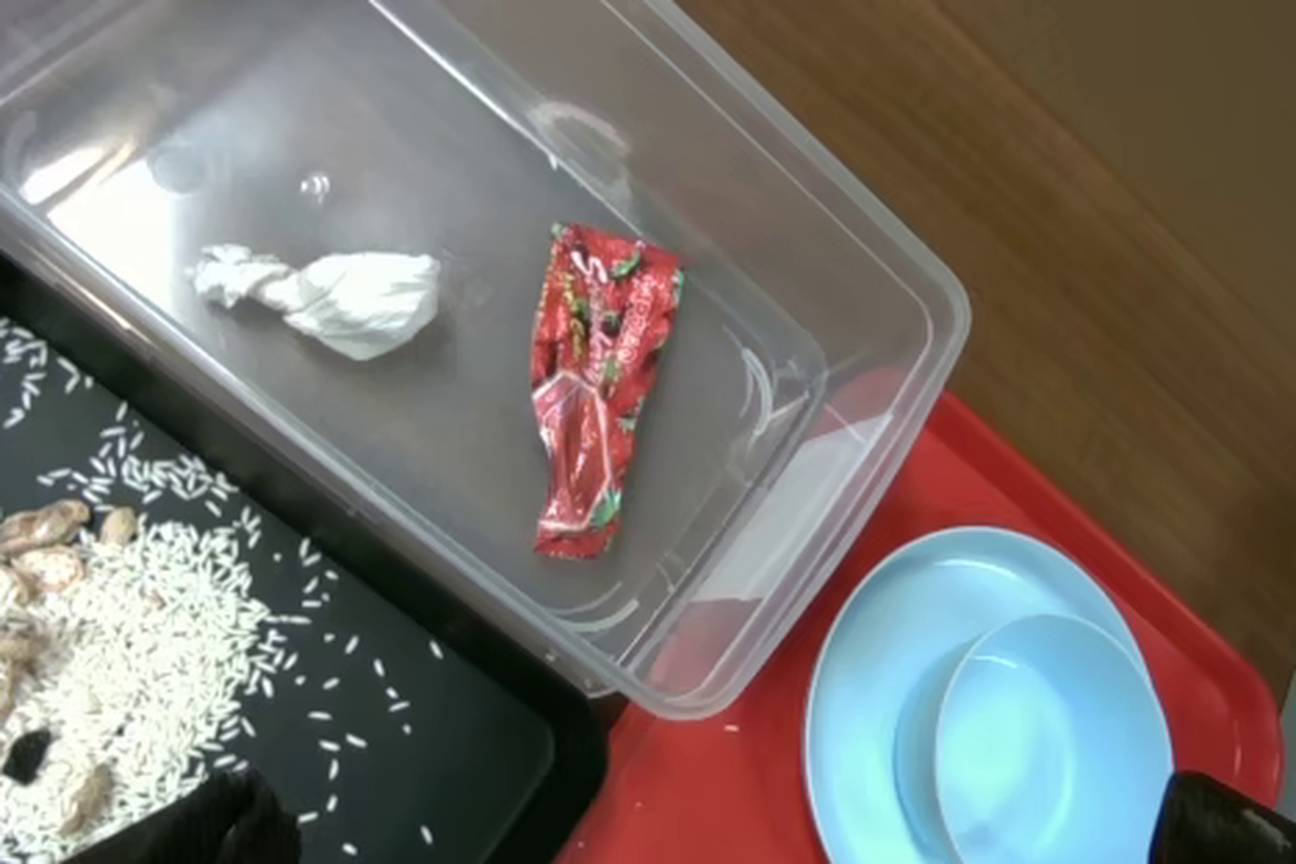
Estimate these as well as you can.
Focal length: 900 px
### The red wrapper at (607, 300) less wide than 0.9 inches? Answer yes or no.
No.

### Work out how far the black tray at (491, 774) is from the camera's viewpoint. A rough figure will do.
13 inches.

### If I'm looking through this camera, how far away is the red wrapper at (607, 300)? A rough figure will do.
14 inches.

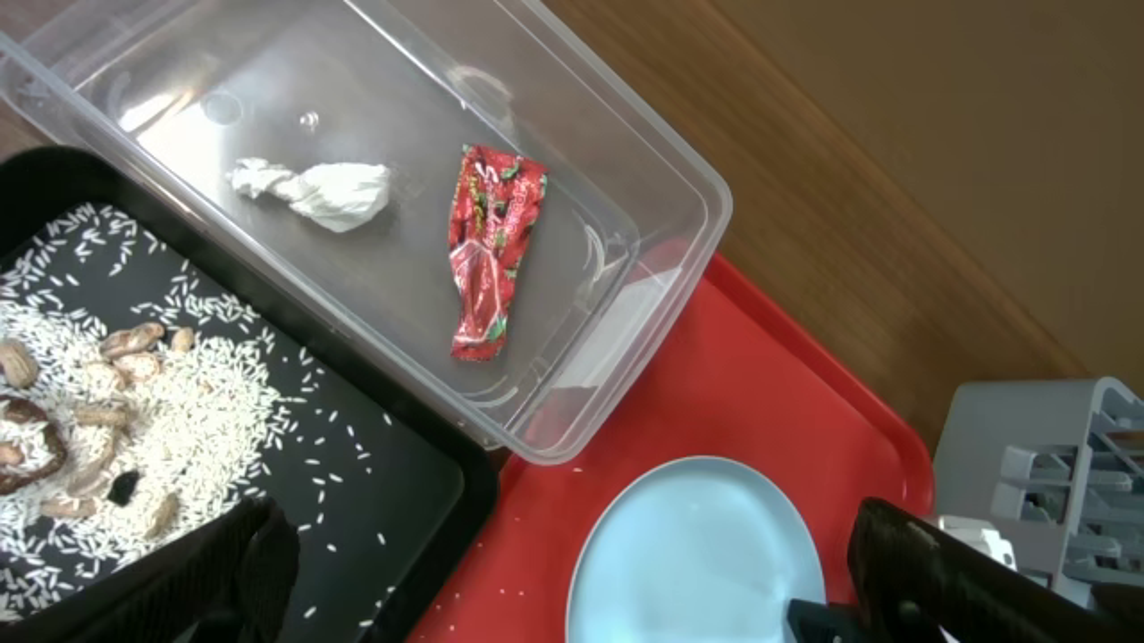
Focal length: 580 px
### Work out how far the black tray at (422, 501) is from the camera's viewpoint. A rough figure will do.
13 inches.

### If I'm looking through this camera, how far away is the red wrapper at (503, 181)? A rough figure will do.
14 inches.

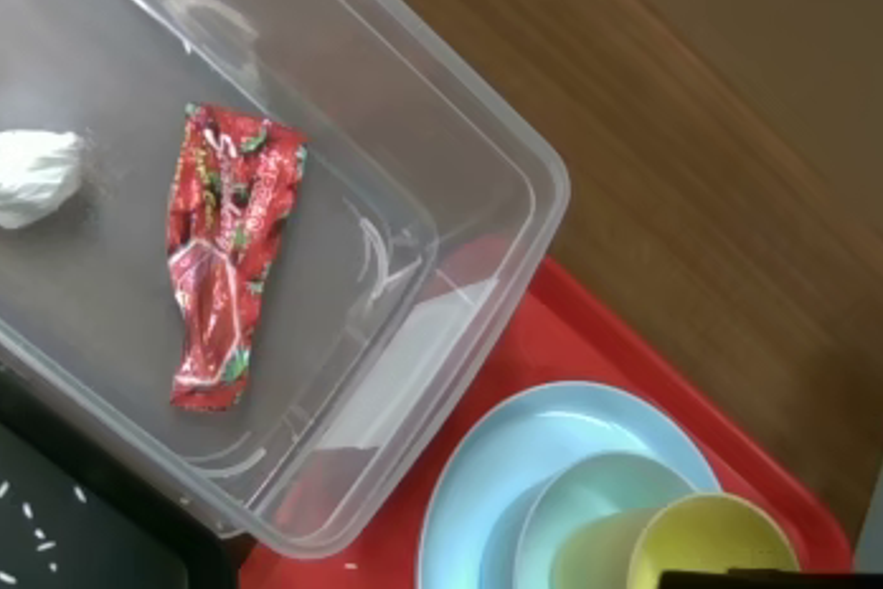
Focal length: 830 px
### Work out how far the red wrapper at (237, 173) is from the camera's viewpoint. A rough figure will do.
14 inches.

